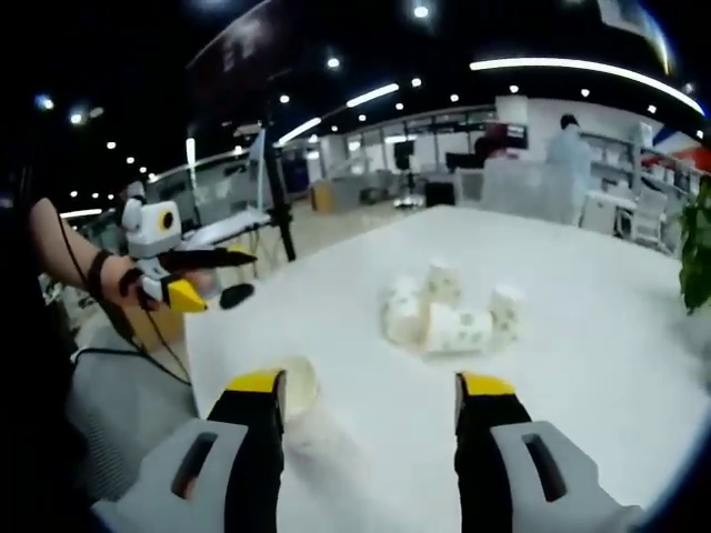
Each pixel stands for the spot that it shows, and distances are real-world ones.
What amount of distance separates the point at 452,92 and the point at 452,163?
5.368 ft

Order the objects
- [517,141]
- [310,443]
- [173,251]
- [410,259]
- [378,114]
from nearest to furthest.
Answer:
1. [310,443]
2. [173,251]
3. [410,259]
4. [517,141]
5. [378,114]

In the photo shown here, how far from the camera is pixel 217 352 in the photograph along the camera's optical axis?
1.093 feet

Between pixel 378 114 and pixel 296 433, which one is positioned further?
pixel 378 114

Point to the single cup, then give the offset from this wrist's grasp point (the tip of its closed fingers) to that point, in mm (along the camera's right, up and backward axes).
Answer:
(296, 388), offset (-66, -34, -30)

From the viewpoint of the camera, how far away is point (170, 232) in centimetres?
22.5

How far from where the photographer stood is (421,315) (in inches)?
11.75

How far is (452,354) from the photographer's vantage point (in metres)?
0.286

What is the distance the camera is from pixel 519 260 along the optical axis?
50.3 cm

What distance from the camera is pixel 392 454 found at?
6.86 inches

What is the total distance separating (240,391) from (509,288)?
0.986 ft

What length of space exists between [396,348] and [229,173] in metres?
6.263

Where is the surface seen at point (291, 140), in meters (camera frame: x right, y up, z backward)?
(-1.882, 3.224, -5.018)

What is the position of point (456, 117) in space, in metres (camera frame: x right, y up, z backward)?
(2.029, 3.510, -4.310)

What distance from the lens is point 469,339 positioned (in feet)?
0.850

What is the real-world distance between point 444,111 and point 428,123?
521 mm

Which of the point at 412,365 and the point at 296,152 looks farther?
the point at 296,152

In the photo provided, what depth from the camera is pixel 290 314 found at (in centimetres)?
42.5
